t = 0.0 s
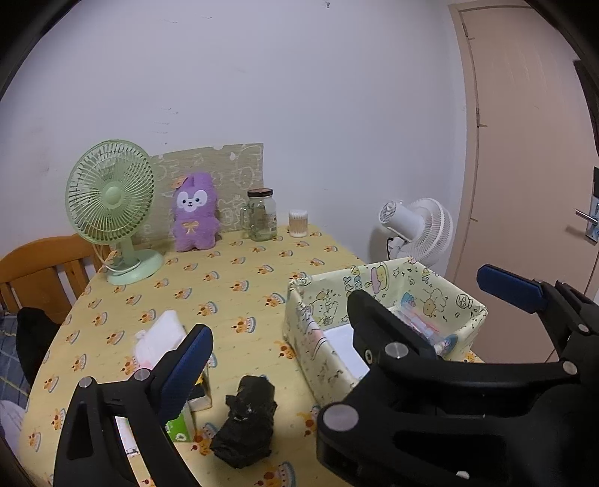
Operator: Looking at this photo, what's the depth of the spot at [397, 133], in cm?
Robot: 77.2
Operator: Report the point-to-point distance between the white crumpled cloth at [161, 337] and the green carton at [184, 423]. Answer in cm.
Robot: 12.2
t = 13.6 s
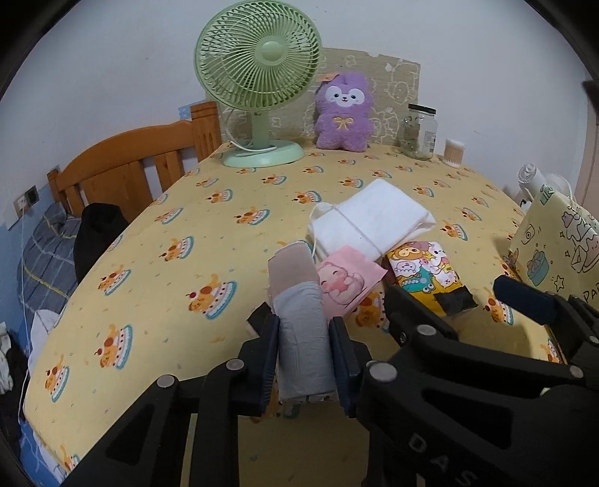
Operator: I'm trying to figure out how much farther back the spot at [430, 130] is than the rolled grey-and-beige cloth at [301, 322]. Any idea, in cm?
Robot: 32.1
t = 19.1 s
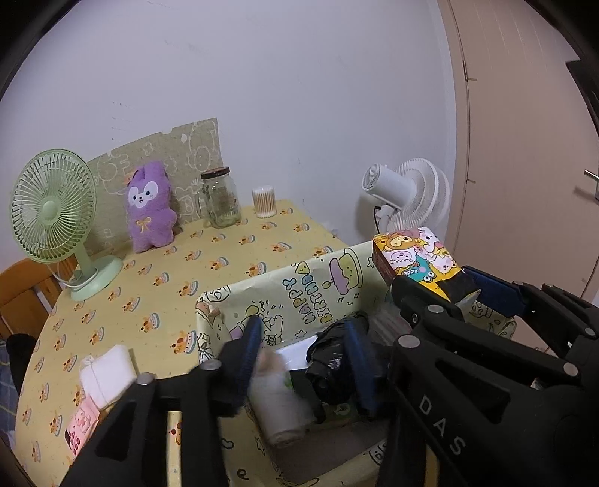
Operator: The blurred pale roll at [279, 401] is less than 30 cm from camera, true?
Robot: yes
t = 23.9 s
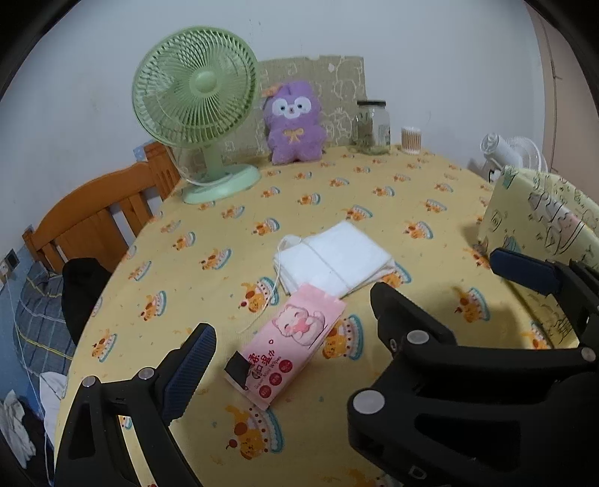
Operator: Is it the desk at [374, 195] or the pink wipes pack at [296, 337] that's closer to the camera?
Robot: pink wipes pack
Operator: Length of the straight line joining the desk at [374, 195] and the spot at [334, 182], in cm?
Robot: 8.6
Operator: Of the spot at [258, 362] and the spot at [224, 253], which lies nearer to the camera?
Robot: spot at [258, 362]
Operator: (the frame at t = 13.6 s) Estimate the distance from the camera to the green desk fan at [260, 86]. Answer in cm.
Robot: 27.2
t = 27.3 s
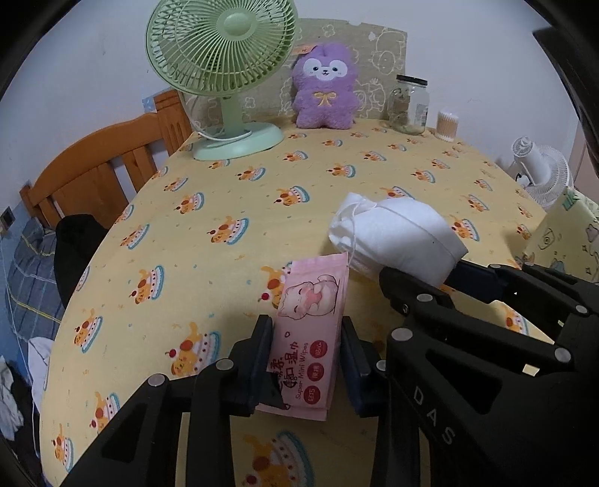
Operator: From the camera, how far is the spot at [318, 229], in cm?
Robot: 19.7
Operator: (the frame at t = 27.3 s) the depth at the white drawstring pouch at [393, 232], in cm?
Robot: 11.9
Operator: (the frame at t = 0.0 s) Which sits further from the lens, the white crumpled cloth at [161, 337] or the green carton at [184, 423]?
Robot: white crumpled cloth
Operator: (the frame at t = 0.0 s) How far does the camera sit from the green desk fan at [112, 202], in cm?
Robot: 32.0
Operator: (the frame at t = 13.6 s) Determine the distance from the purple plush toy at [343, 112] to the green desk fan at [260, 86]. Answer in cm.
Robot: 23.4
